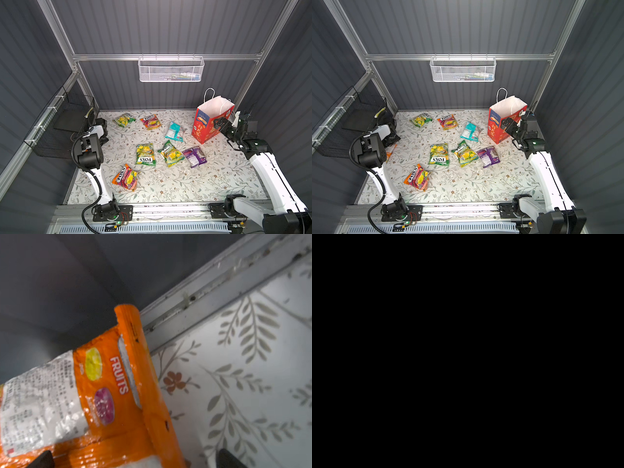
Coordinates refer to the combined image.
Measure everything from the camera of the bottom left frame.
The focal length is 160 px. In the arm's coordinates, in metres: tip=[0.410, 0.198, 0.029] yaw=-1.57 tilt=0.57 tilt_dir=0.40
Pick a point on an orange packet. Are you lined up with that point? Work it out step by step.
Orange packet: pixel (62, 412)
Where the gripper would land: (134, 458)
Error right in the image ≈ -0.038 m
Error up in the image ≈ 0.025 m
Image right, in the arm's axes = (cos(yaw), sin(yaw)) = (cos(-1.57), sin(-1.57)) = (0.001, -1.000)
Image up, in the arm's axes = (-sin(yaw), cos(yaw)) = (1.000, 0.001)
Move = error right × image right + error up × image up = -0.038 × (0.001, -1.000) + 0.025 × (1.000, 0.001) = (0.025, 0.038) m
Goal = tip + move = (0.410, 0.198) + (0.025, 0.038) = (0.435, 0.236) m
Distance to move = √(0.025² + 0.038²) = 0.045 m
Lined up (within 0.02 m)? 0.045 ≥ 0.02, so no
